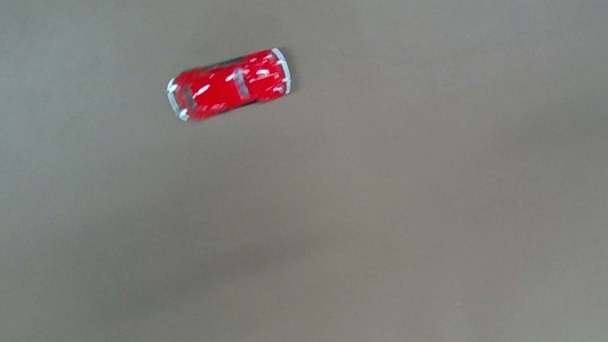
Operator: Report the longest visible dimension of the toy. Tell me briefly.
Robot: My estimate is 126 mm.
Operator: Would you say the toy is wider than 80 mm?
Robot: no
Operator: At what distance from the camera does the toy appear? Tell me briefly.
Robot: 415 mm, roughly.
